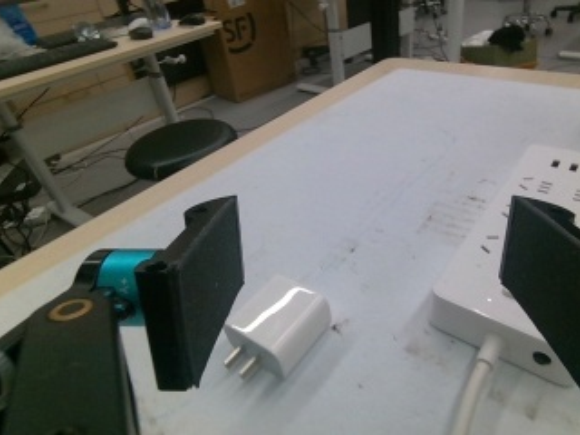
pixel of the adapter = (278, 327)
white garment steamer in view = NO
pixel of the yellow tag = no yellow tag visible
